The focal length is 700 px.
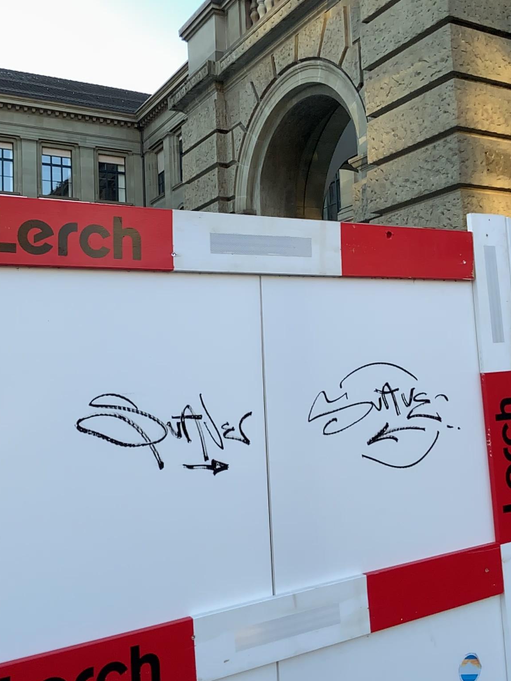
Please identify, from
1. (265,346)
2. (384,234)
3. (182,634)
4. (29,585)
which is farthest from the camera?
(384,234)

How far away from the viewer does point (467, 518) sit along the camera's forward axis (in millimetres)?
2114

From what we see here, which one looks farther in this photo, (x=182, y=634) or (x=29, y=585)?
(x=182, y=634)

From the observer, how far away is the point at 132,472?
1610 millimetres

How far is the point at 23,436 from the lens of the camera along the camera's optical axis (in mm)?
1488

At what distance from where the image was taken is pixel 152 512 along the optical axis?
5.34ft

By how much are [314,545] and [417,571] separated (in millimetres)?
340

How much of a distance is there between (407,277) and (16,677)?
54.7 inches

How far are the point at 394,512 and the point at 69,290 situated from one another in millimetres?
1075

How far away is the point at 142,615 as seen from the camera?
63.6 inches

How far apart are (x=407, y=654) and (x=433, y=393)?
0.71 m

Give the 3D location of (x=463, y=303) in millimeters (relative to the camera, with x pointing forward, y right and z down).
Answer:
(2171, 640, -113)

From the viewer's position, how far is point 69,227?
1.54 metres

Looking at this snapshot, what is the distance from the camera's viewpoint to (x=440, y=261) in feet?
6.91

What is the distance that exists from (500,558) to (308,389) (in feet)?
2.74

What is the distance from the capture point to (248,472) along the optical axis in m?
1.76

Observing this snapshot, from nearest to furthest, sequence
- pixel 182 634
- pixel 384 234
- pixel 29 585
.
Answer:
pixel 29 585
pixel 182 634
pixel 384 234

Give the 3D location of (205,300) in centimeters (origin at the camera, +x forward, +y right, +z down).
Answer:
(173, -12, -10)

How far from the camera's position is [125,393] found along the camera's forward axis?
5.28ft

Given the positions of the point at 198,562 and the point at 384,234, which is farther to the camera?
the point at 384,234

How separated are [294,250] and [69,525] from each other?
860 millimetres

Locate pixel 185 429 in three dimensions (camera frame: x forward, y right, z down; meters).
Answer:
(1.68, -0.17, 0.21)
